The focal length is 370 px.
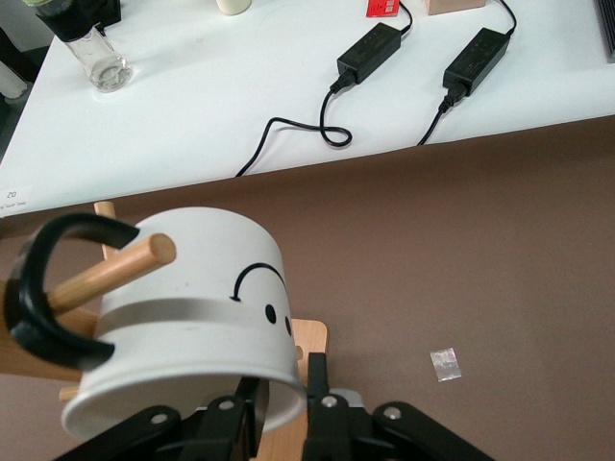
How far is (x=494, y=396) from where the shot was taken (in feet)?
1.184

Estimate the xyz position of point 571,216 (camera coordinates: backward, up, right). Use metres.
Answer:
(-0.431, 0.021, 0.304)

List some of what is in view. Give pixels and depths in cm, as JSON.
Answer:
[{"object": "cup", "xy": [192, 299], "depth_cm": 13.5}, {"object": "wooden peg", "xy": [110, 273], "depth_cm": 11.1}, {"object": "small shiny scrap", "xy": [443, 363], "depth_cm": 38.3}]

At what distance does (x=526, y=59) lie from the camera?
22.07 inches

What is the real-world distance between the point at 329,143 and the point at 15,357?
47.3cm

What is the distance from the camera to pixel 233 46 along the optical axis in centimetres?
69.6

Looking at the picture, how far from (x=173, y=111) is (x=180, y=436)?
63.2cm

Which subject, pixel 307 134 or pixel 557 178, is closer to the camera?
pixel 557 178

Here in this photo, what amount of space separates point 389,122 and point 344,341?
1.068 feet

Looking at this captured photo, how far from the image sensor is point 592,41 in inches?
21.75

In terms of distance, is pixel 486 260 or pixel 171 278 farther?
pixel 486 260

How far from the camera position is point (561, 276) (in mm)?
402

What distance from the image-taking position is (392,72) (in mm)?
595

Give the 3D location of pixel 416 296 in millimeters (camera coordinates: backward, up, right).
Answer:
(-420, -70, 120)

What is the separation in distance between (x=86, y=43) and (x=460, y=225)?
0.692 m

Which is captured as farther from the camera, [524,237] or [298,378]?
[524,237]

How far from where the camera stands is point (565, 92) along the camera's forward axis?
521mm

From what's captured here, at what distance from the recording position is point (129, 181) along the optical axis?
589mm
